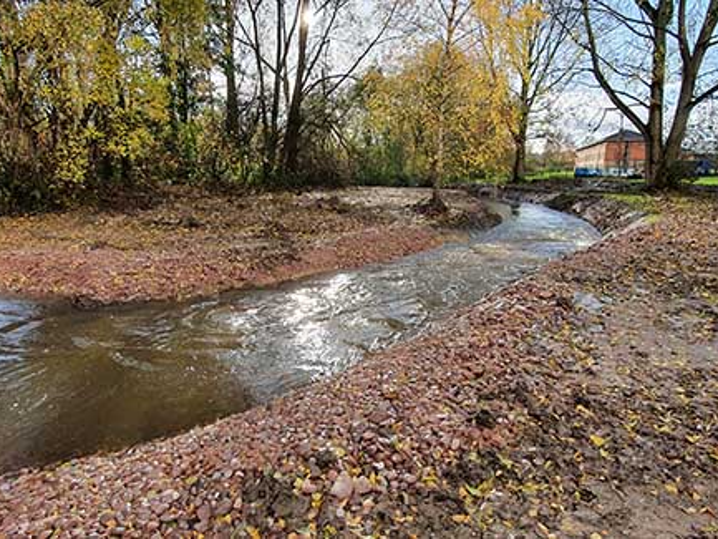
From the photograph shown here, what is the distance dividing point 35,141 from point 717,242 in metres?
15.3

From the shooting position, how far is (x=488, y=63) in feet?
46.7

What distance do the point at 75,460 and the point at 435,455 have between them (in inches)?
99.5

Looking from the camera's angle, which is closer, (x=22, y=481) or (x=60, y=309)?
(x=22, y=481)

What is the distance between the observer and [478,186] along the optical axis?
1142 inches

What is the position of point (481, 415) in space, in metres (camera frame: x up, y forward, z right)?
(-0.96, 2.96, 0.81)

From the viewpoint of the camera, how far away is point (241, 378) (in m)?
4.67

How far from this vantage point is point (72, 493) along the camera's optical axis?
2.76 metres

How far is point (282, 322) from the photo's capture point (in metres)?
6.13

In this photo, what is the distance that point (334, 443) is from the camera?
9.21 feet

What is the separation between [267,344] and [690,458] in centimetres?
422

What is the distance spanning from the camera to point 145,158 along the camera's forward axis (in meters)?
16.7

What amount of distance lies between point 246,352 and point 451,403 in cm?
283

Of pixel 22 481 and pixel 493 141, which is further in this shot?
pixel 493 141

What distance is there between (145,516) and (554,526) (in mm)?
2029

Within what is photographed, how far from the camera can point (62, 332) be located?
230 inches

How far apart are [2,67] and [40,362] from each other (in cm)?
936

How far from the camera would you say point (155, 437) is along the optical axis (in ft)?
12.4

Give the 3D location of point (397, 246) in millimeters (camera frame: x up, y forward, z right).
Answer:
(524, 10332, 892)

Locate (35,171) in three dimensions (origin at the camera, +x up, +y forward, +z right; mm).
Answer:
(2463, 12566, -8040)

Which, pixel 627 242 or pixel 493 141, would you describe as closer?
pixel 627 242

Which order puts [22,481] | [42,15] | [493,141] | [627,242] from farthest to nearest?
[493,141] > [42,15] > [627,242] > [22,481]

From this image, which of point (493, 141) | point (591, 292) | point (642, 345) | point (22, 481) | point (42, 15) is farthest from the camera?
point (493, 141)
